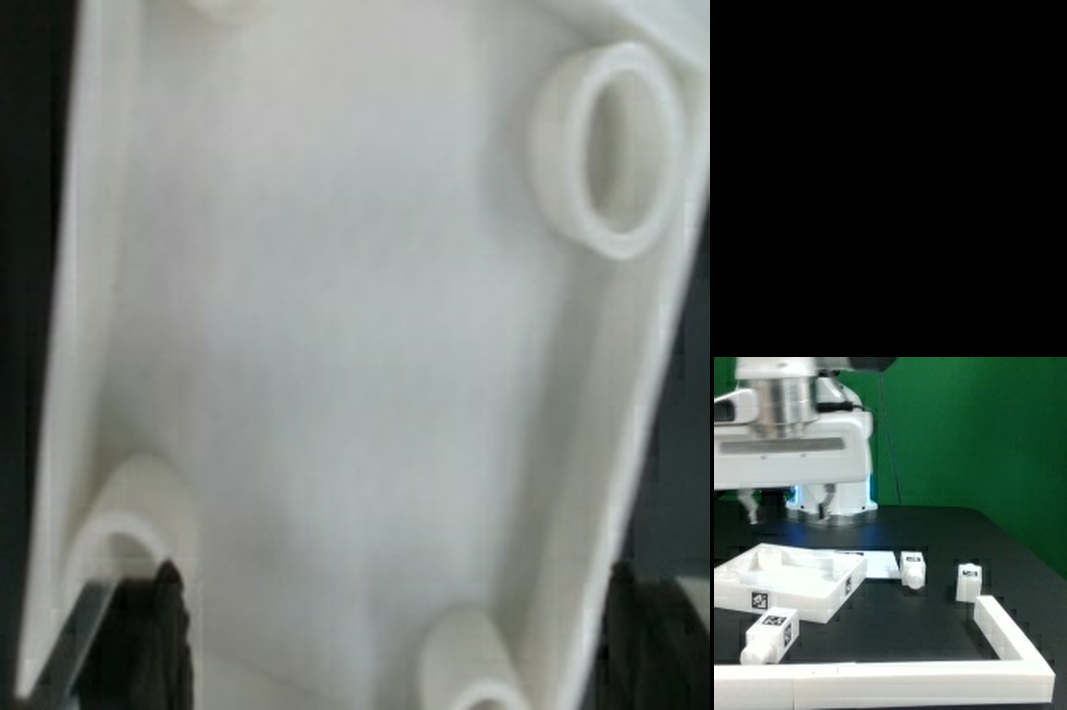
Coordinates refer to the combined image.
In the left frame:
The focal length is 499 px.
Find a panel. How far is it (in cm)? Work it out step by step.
Position in the image: (350, 318)
Edge pixels: (53, 320), (659, 376)
Size in the image = sqrt((659 - 53)^2 + (376 - 320)^2) = 609 px
Physical size: about 19.4 cm
Distance = focal length * physical size / size in the image = 499 * 19.4 / 609 = 15.9 cm
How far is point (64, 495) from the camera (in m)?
0.164
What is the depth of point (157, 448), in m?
0.174
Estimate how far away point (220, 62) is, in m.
0.159
